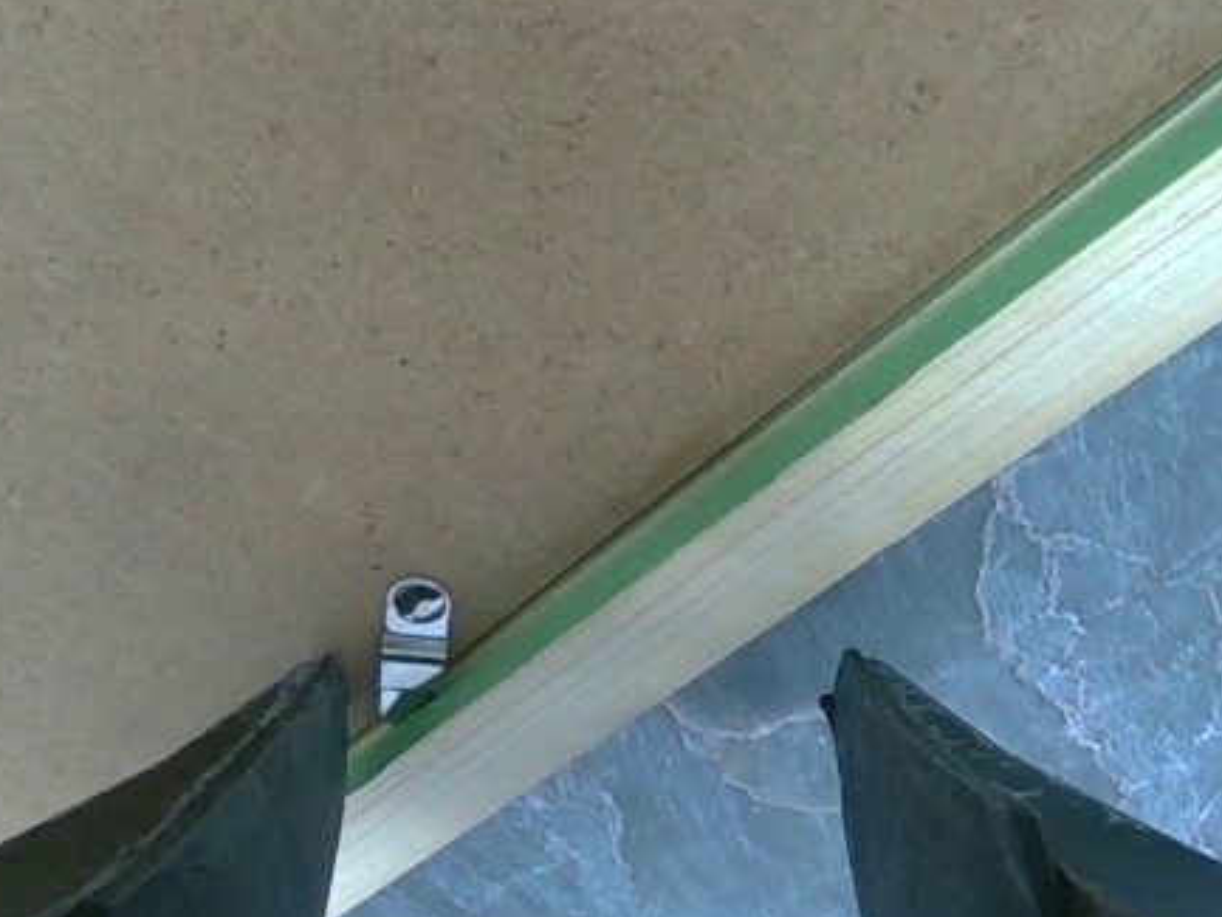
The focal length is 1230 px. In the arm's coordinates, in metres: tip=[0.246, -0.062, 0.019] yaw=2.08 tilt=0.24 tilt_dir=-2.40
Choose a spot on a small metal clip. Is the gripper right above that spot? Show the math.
Small metal clip: at (419, 610)
Where the gripper would land: (593, 680)
Offset right in the image ≈ -0.021 m
Offset up in the image ≈ 0.009 m
Image right, in the arm's axes = (cos(yaw), sin(yaw)) = (cos(2.08), sin(2.08)) = (-0.487, 0.873)
Image up, in the arm's axes = (-sin(yaw), cos(yaw)) = (-0.873, -0.487)
Move = offset right × image right + offset up × image up = -0.021 × (-0.487, 0.873) + 0.009 × (-0.873, -0.487) = (0.002, -0.023) m
Goal = tip + move = (0.246, -0.062) + (0.002, -0.023) = (0.248, -0.085) m
Distance to move = √(0.002² + (-0.023)²) = 0.023 m
Lined up (within 0.02 m)? 0.023 ≥ 0.02, so no
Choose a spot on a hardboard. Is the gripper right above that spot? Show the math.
Hardboard: at (103, 249)
Where the gripper would land: (593, 680)
Offset right in the image ≈ -0.047 m
Offset up in the image ≈ 0.055 m
Image right, in the arm's axes = (cos(yaw), sin(yaw)) = (cos(2.08), sin(2.08)) = (-0.487, 0.873)
Image up, in the arm's axes = (-sin(yaw), cos(yaw)) = (-0.873, -0.487)
Move = offset right × image right + offset up × image up = -0.047 × (-0.487, 0.873) + 0.055 × (-0.873, -0.487) = (-0.025, -0.068) m
Goal = tip + move = (0.246, -0.062) + (-0.025, -0.068) = (0.221, -0.130) m
Distance to move = √((-0.025)² + (-0.068)²) = 0.072 m
Lined up (within 0.02 m)? 0.072 ≥ 0.02, so no
